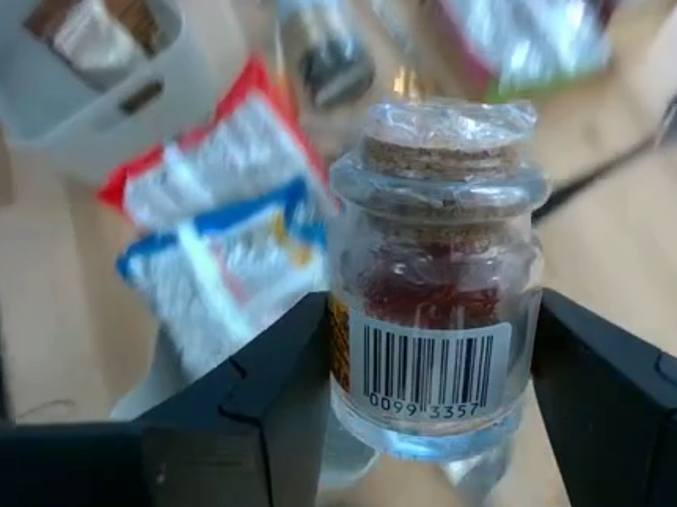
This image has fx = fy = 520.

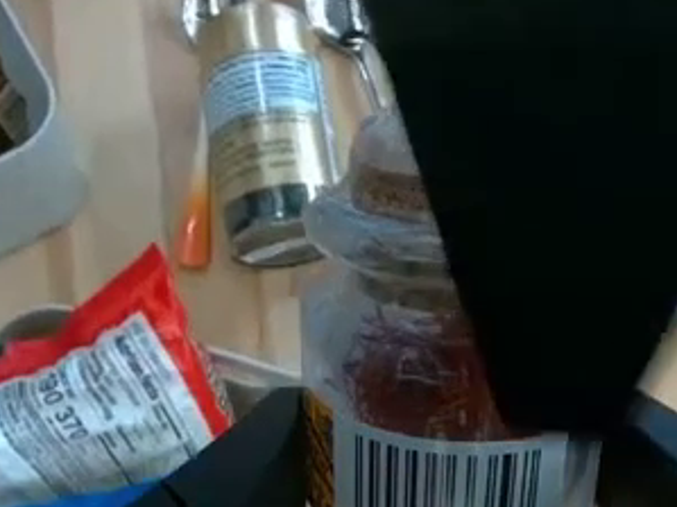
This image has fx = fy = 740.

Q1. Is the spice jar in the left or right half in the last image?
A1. right

